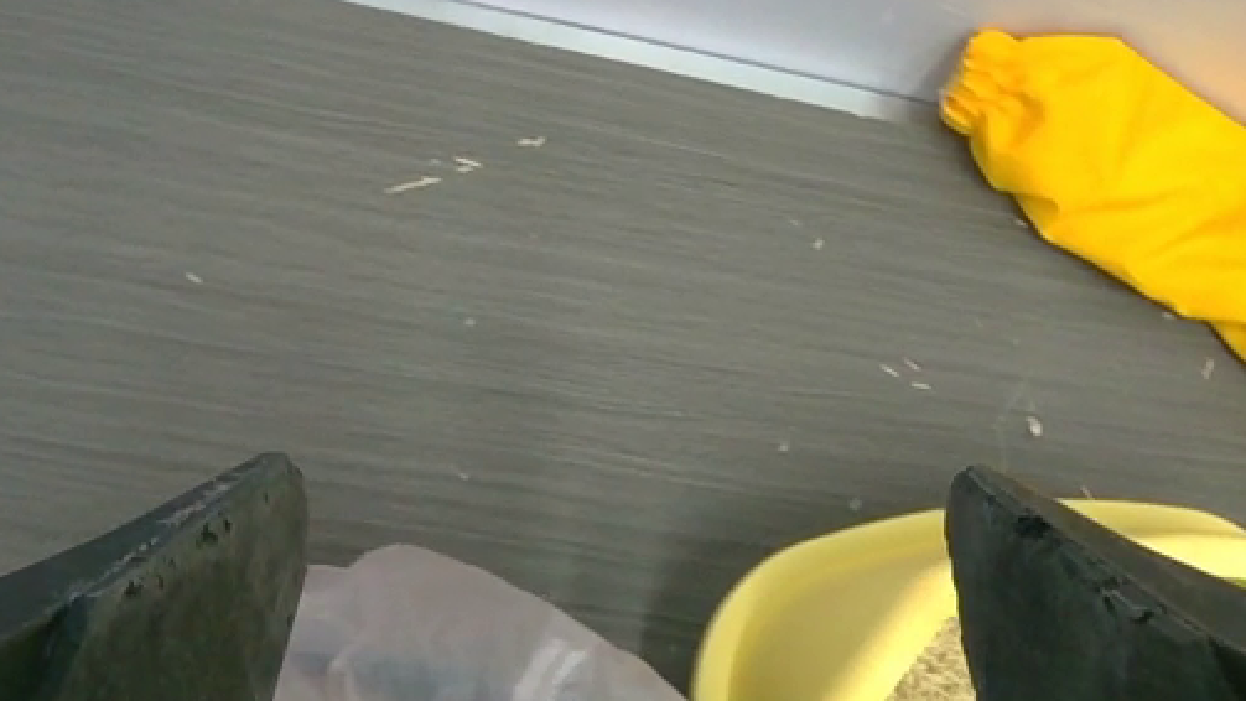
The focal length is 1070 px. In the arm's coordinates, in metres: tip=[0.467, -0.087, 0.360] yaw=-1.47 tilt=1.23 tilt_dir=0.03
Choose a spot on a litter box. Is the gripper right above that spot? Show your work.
Litter box: at (828, 622)
Where the gripper would land: (471, 650)
Gap right in the picture ≈ 0.109 m
Gap up in the picture ≈ 0.001 m
Picture right, in the arm's axes = (cos(yaw), sin(yaw)) = (cos(-1.47), sin(-1.47)) = (0.101, -0.995)
Picture up, in the arm's axes = (-sin(yaw), cos(yaw)) = (0.995, 0.101)
Move = gap right × picture right + gap up × picture up = 0.109 × (0.101, -0.995) + 0.001 × (0.995, 0.101) = (0.012, -0.108) m
New position = tip + move = (0.467, -0.087) + (0.012, -0.108) = (0.479, -0.195) m
Distance to move = √(0.012² + (-0.108)²) = 0.109 m
Lined up (within 0.02 m)? 0.109 ≥ 0.02, so no
